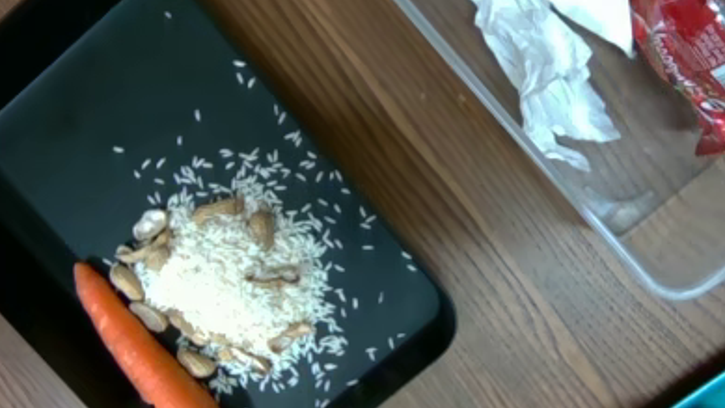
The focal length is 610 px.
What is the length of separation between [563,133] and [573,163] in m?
0.02

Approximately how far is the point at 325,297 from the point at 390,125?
10.3 centimetres

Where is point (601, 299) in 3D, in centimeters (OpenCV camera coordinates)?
(13.6, 5.4, 32.9)

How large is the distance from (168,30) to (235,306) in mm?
154

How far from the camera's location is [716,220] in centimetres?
31.5

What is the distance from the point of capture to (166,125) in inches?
13.97

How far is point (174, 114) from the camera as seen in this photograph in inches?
13.93

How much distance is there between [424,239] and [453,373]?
8.0 centimetres

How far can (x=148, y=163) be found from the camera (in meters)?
0.36

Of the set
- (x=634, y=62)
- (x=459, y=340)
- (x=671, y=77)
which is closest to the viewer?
(x=671, y=77)

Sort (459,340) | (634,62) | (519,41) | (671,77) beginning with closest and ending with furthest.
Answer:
(671,77), (519,41), (634,62), (459,340)

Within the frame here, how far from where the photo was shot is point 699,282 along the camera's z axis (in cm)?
22.6

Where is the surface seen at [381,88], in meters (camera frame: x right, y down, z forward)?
(0.011, -0.064, 0.339)

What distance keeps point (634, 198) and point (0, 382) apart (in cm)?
38.5

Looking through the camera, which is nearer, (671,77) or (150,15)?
(671,77)

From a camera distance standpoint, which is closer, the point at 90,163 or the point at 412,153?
the point at 412,153

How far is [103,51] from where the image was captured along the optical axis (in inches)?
14.09

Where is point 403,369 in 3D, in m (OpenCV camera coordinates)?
(0.024, 0.094, 0.339)

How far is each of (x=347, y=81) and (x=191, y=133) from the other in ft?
0.30

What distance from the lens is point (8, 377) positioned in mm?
388

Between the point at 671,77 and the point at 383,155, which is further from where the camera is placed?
the point at 383,155

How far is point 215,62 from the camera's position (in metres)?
0.35

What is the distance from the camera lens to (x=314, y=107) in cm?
34.6
